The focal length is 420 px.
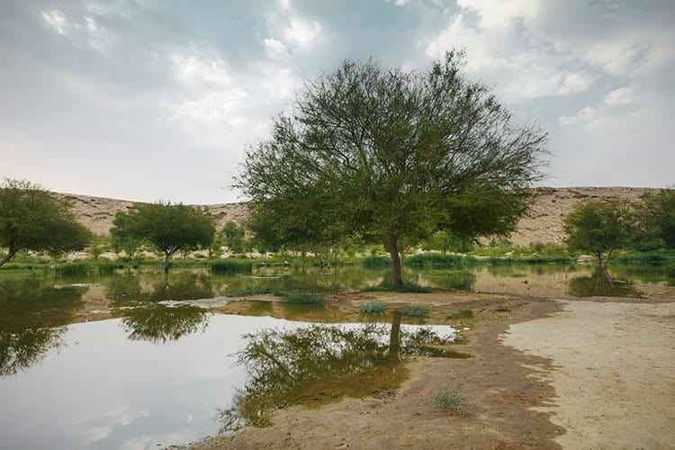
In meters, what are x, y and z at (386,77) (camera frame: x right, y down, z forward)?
(2.27, -6.80, 19.50)

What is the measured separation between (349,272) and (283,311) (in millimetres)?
25562

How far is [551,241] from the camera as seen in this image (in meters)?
79.4

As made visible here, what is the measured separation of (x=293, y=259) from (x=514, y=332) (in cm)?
4812

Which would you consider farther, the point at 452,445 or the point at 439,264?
the point at 439,264

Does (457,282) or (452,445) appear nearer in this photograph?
(452,445)

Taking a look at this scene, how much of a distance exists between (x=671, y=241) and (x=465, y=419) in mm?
53070

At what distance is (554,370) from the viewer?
272 inches

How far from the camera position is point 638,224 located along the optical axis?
4225cm

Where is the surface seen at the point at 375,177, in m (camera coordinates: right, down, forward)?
(1.68, -2.08, 18.53)

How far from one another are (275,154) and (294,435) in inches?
660

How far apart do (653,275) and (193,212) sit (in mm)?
40198

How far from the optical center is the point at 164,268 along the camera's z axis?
44438mm

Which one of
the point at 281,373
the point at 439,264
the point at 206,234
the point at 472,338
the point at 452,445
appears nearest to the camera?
the point at 452,445

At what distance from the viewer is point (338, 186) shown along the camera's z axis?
59.8ft

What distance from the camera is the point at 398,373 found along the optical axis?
23.7ft

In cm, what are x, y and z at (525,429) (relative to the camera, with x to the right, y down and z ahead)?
(202, 221, 454)

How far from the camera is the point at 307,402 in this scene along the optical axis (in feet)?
19.0

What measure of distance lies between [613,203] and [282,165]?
37.2m

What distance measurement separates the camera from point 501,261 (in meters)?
57.6

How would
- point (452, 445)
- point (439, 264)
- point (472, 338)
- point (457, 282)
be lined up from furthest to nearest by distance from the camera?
point (439, 264) → point (457, 282) → point (472, 338) → point (452, 445)

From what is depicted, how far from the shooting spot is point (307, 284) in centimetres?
2564

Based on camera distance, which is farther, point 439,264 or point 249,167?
point 439,264
